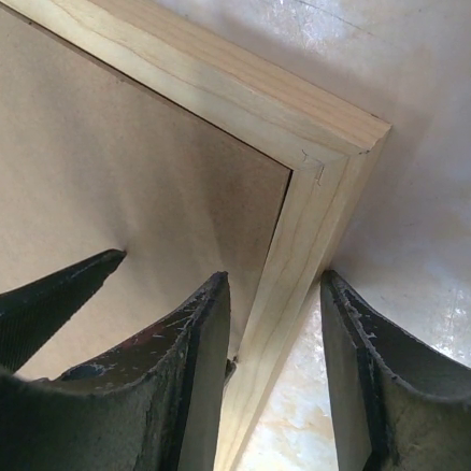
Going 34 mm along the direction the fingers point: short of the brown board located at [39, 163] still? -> yep
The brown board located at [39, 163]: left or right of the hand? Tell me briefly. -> Easy: left.
